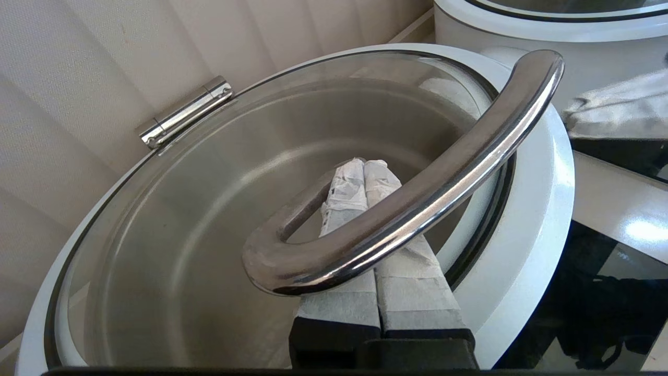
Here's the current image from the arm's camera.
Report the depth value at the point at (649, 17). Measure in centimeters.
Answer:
28.1 centimeters.
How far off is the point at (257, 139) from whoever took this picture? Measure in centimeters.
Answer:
35.5 centimeters.
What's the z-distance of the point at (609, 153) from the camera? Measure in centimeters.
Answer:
36.7 centimeters.
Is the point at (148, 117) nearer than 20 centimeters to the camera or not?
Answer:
No.
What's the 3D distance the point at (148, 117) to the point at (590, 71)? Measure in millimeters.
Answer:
454 millimeters.
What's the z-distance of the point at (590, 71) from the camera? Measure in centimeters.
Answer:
31.9 centimeters.
